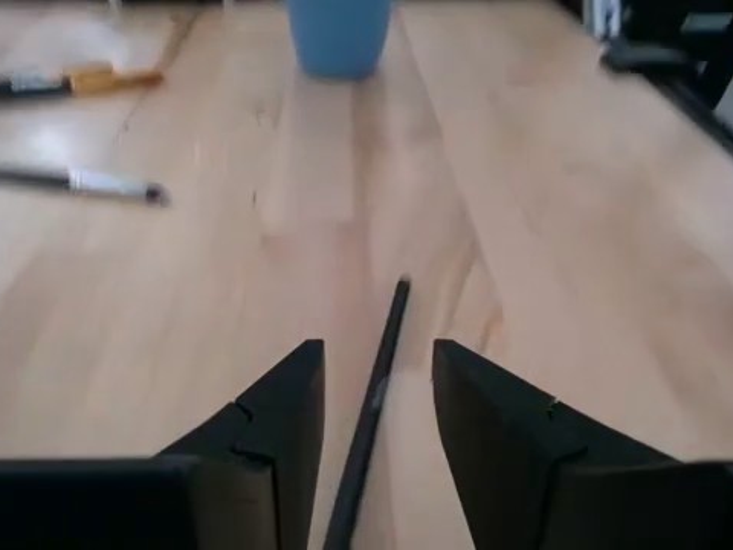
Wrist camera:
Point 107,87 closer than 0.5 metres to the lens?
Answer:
yes
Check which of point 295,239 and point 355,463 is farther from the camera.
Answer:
point 295,239
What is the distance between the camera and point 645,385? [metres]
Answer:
0.163
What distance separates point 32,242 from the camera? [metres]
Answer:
0.201
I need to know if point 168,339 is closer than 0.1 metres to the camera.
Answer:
no
